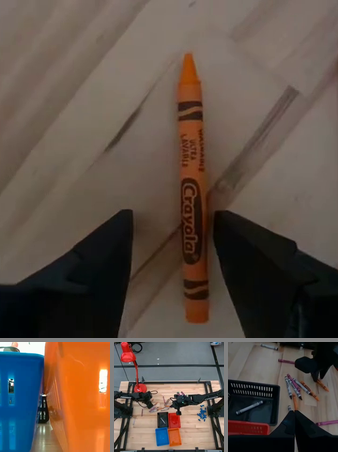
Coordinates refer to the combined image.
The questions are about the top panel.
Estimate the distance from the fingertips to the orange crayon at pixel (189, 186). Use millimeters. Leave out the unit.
18
